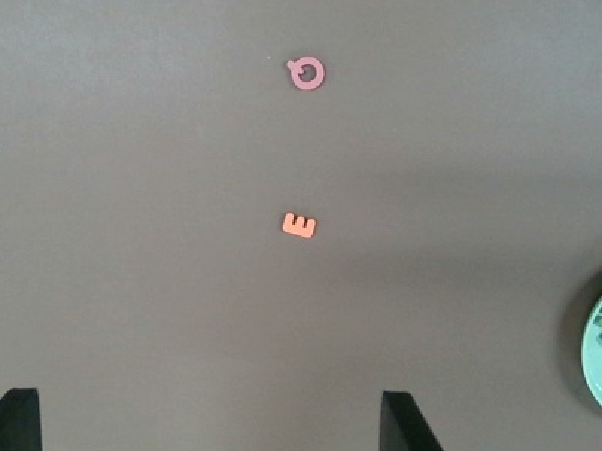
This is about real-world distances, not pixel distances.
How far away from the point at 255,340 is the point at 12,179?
0.32 metres

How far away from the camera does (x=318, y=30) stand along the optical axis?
57.1 centimetres

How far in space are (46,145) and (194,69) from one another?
17.6cm

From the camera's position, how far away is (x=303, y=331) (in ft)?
2.10

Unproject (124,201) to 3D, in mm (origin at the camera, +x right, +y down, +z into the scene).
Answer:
(-188, -25, 601)

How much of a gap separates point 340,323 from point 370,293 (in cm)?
4.6

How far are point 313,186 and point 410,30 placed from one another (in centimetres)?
18.2

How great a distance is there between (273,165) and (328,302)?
0.526ft

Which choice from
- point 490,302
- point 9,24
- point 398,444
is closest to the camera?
point 398,444

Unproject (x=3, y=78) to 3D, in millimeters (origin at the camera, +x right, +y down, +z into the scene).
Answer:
(-309, -153, 567)

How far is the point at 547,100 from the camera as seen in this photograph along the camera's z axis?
1.955 feet

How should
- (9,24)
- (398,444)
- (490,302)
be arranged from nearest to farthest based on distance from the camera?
1. (398,444)
2. (9,24)
3. (490,302)

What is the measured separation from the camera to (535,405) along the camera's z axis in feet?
2.20

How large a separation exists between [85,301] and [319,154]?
0.994 ft

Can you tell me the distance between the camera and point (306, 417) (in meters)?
0.66

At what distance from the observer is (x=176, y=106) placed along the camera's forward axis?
0.58 metres

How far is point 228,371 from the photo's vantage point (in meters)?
0.65

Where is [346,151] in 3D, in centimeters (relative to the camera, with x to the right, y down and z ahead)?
(4.5, -7.7, 59.9)

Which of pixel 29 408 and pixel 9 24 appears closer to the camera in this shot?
pixel 29 408

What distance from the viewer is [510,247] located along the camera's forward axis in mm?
628

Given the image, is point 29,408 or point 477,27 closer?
point 29,408

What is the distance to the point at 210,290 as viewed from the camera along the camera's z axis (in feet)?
2.06
